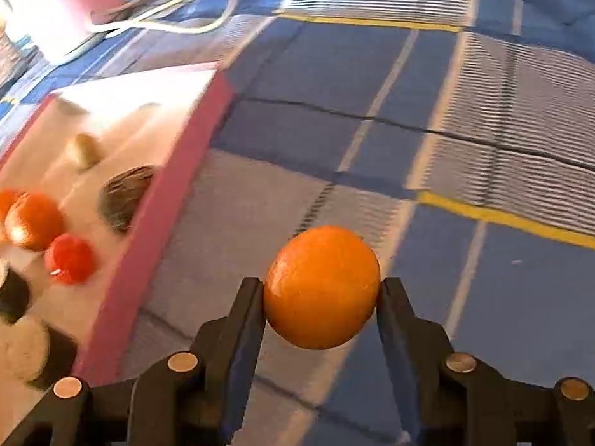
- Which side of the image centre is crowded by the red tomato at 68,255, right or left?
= left
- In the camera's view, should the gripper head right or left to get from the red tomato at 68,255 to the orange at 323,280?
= right
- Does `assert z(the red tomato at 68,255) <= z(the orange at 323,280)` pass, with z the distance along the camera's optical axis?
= no
